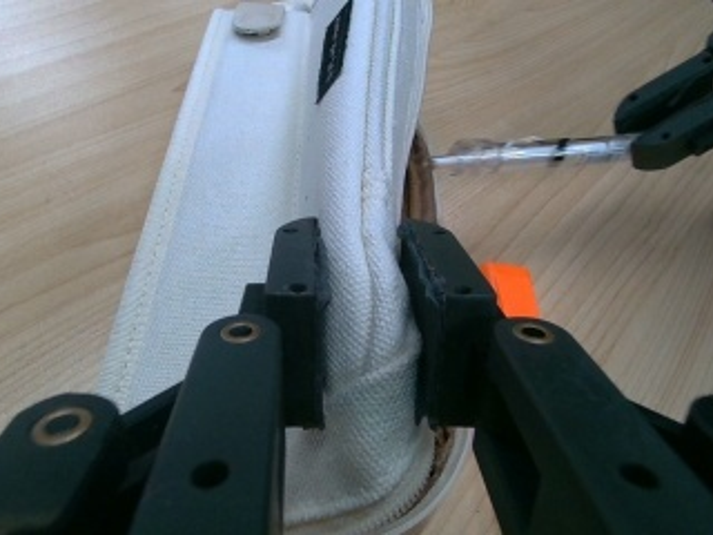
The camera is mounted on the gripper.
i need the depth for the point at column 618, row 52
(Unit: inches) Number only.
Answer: 14.4
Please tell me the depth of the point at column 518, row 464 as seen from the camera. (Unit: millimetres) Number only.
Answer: 73
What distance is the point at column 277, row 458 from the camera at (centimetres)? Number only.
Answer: 5.6
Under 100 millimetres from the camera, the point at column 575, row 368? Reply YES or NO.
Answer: YES
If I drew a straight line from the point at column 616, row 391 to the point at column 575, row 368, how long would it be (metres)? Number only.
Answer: 0.006
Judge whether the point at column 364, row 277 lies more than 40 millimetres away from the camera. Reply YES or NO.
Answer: YES
